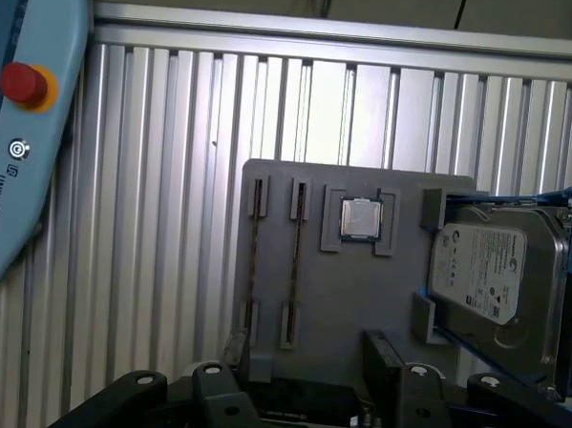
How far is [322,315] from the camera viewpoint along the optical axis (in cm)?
33.4

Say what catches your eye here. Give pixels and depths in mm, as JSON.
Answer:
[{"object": "grey holder", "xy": [354, 303], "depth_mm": 334}, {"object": "blue-grey teach pendant", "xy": [10, 132], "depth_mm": 290}, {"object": "silver hard drive", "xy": [488, 274], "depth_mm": 247}, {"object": "ram", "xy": [294, 281], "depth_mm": 330}, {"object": "square processor chip", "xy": [360, 217], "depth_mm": 321}]

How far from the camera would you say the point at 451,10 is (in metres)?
0.343

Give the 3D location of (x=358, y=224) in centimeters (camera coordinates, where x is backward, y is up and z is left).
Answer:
(-32.1, -0.9, -6.1)

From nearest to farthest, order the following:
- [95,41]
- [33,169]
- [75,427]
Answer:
1. [75,427]
2. [33,169]
3. [95,41]

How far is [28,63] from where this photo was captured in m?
0.285

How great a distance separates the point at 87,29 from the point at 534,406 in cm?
34.9

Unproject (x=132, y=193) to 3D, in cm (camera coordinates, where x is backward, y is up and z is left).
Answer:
(-33.2, 1.8, 13.7)

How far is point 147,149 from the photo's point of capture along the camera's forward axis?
0.331 meters

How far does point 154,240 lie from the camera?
1.095 ft

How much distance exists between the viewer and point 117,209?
334 millimetres

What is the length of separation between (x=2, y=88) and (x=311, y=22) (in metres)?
0.248

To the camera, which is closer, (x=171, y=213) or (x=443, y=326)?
(x=443, y=326)

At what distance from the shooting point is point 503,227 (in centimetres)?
23.6

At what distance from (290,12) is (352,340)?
297mm

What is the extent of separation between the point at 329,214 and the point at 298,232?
0.031 meters

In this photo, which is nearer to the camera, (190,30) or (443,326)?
(443,326)

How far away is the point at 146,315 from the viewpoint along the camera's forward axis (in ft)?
1.102
